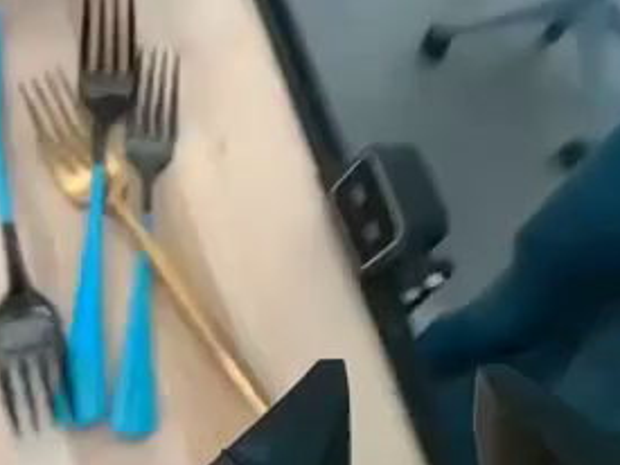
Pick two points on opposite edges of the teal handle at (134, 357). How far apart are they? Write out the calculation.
Physical size ≈ 6.5 cm
Edge pixels: (134, 281), (134, 439)
Size in pixels = 439 - 281 = 158 px
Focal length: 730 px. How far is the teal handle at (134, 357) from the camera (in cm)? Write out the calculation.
Distance = focal length * physical size / size in pixels = 730 * 6.5 / 158 = 30.0 cm
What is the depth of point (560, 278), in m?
0.97
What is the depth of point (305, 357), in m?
0.33
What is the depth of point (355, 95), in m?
1.48
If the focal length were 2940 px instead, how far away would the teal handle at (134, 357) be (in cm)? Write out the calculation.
Distance = focal length * physical size / size in pixels = 2940 * 6.5 / 158 = 120.9 cm
